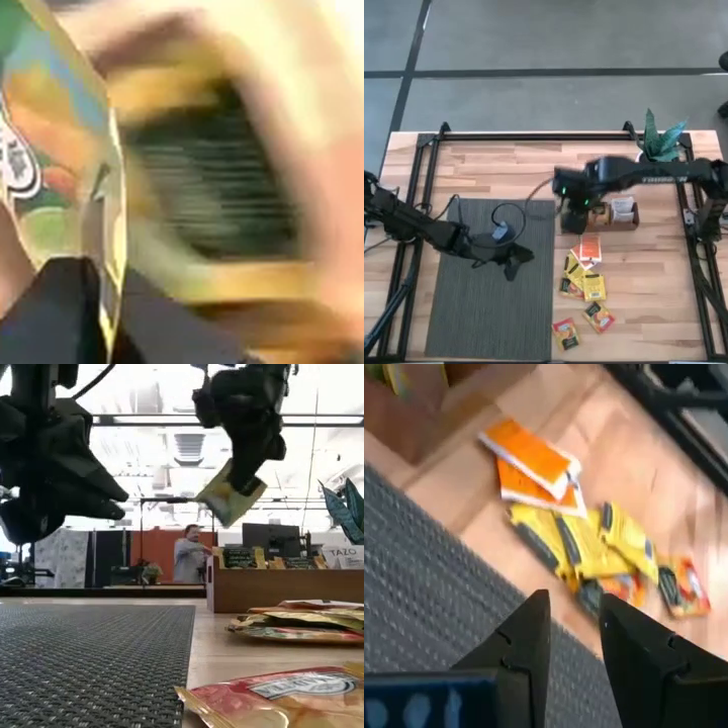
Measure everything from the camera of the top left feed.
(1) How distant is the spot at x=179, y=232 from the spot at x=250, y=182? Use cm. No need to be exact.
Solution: ~3 centimeters.
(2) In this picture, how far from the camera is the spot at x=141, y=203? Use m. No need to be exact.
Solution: ~0.26 meters.
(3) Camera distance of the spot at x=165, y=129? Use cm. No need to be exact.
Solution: ~26 centimeters.
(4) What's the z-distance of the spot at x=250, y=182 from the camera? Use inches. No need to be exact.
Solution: ~10 inches.
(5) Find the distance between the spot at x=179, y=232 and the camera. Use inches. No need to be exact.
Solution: ~10 inches.
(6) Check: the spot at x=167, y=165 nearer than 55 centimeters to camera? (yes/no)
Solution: Yes.
